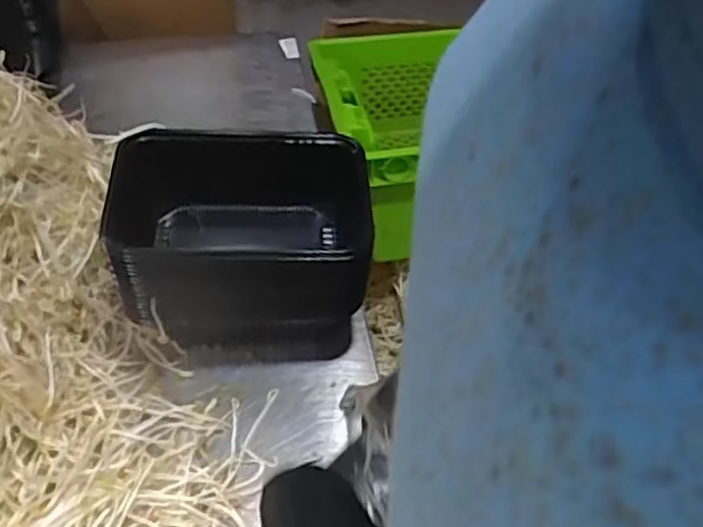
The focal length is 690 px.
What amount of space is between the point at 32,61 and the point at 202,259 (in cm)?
46.8

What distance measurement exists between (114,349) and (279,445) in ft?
0.53

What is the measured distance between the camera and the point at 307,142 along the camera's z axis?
53.9cm

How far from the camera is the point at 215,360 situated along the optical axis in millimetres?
574

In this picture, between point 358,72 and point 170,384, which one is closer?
point 170,384

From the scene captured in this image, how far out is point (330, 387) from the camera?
1.829 ft

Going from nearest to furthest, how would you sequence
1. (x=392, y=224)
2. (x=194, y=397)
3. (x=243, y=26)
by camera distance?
(x=194, y=397) → (x=392, y=224) → (x=243, y=26)

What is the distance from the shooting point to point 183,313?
51.7 cm

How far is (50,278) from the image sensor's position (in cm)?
52.6

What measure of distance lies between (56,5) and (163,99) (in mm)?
167

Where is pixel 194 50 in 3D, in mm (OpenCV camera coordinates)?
(-193, -263, 860)

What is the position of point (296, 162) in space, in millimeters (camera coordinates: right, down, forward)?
(-43, -80, 546)

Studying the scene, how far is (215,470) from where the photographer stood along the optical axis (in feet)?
1.65

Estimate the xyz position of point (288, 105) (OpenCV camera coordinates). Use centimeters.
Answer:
(-7.2, -18.2, 79.7)

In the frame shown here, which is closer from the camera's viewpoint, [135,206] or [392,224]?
[135,206]

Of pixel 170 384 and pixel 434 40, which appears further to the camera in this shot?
pixel 434 40

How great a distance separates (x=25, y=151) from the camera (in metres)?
0.54

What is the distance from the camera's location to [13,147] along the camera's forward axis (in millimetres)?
533

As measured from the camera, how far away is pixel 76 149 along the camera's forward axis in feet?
1.96

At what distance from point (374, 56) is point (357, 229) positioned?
2.125ft

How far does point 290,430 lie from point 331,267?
0.462 feet

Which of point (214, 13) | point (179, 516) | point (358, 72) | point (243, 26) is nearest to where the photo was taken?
point (179, 516)

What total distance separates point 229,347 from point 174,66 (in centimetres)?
41.2
